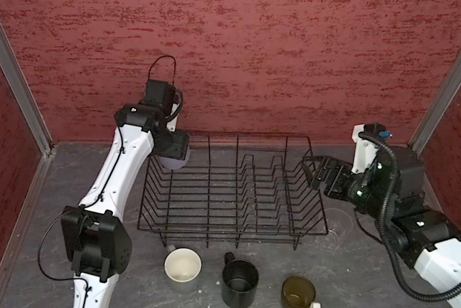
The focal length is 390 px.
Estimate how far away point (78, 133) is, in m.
1.256
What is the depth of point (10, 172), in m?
1.082
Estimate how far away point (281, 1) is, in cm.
90.8
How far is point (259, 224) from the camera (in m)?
1.026
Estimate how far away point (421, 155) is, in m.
1.270
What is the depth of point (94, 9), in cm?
93.3
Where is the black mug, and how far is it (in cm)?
(239, 278), 91.3 cm
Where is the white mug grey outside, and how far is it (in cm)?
(181, 264), 90.9 cm
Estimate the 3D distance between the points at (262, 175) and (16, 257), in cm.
70.5
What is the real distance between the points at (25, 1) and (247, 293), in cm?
85.6
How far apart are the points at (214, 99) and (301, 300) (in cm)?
60.1
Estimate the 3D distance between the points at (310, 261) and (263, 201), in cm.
20.8
